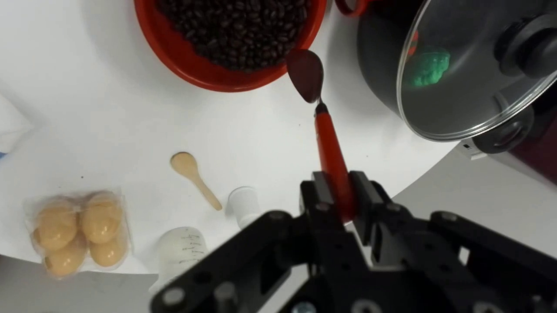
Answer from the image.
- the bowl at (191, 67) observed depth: 28.9 cm.
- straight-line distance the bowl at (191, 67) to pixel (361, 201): 21.4 cm.
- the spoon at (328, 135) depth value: 18.3 cm.
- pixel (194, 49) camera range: 30.0 cm.
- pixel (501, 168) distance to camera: 104.1 cm.
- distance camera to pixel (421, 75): 39.6 cm.
